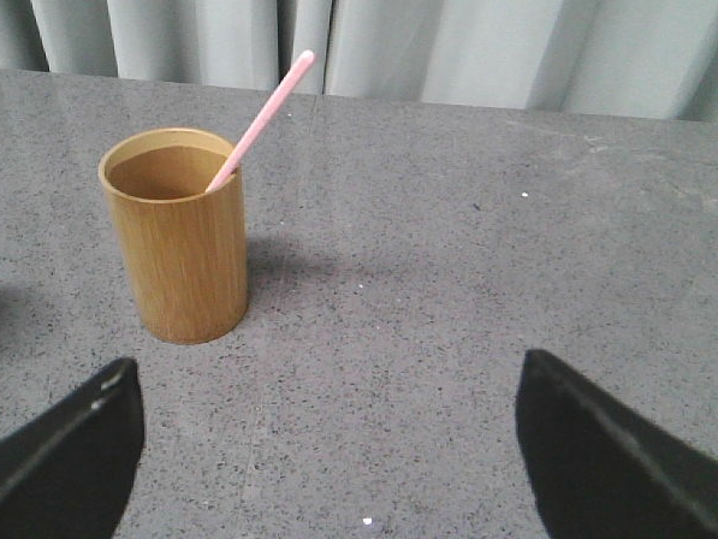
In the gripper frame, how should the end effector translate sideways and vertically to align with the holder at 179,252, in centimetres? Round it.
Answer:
9 centimetres to the left; 6 centimetres down
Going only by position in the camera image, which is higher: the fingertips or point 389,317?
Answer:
point 389,317
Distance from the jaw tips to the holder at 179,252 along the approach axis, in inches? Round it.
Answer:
~9 inches
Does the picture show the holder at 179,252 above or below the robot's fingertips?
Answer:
above
